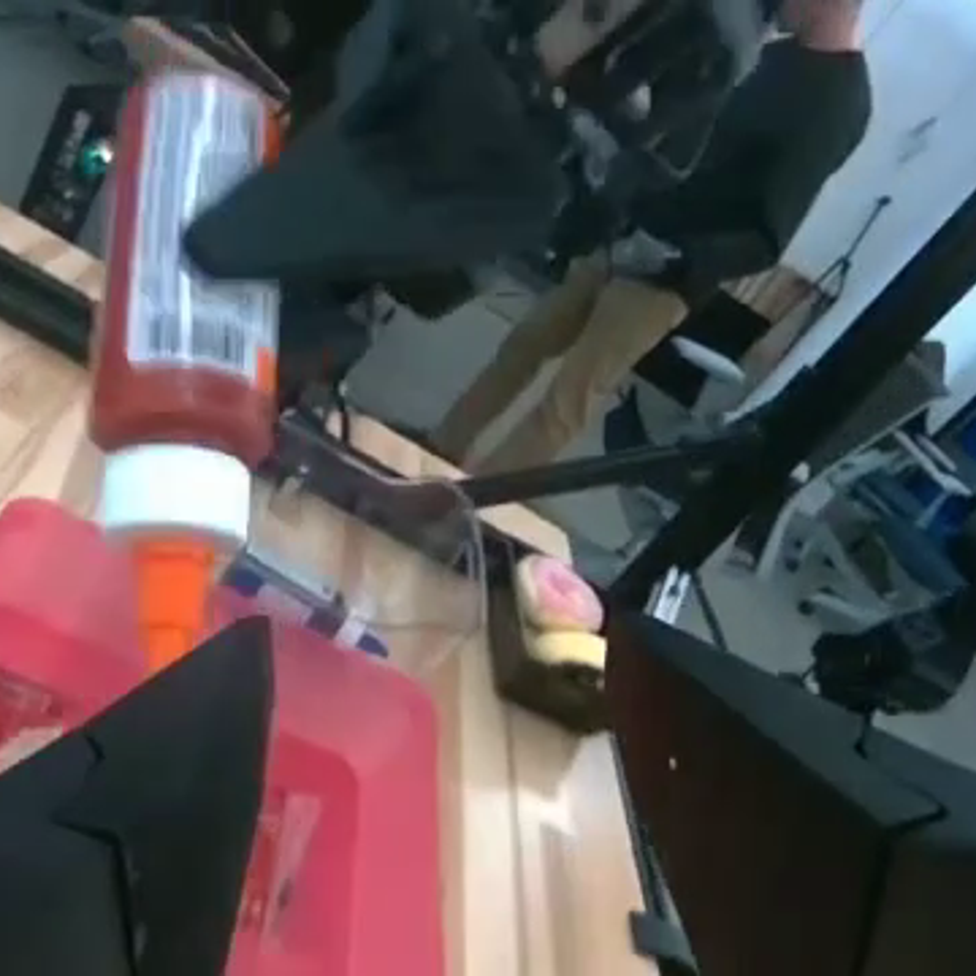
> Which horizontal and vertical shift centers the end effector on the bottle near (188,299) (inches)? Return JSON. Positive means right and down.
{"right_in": -1.7, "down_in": -1.4}
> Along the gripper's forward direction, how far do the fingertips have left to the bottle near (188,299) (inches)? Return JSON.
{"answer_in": 2.4}
